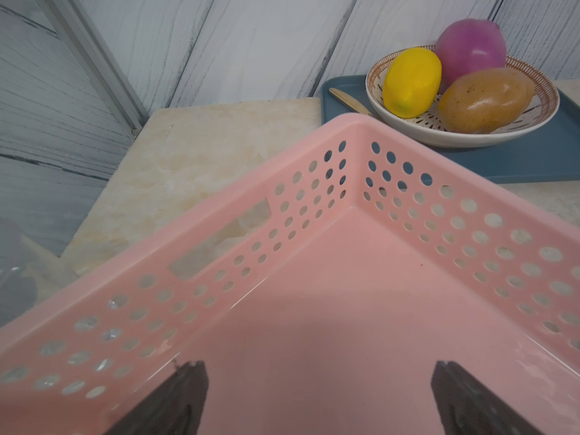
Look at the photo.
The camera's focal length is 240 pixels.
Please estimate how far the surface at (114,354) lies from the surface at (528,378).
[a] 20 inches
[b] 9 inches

b

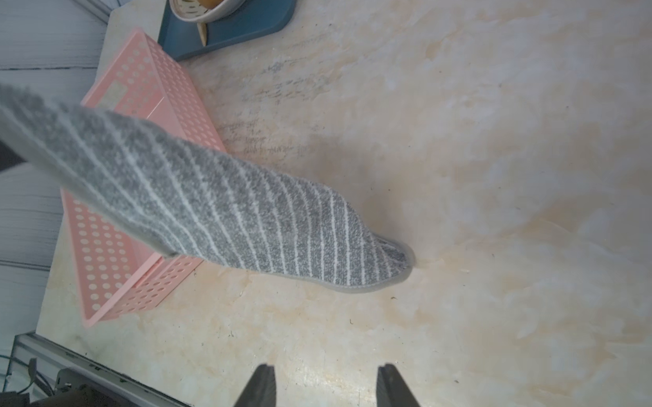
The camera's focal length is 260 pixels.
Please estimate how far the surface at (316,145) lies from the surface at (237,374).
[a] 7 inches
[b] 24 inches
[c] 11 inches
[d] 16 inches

c

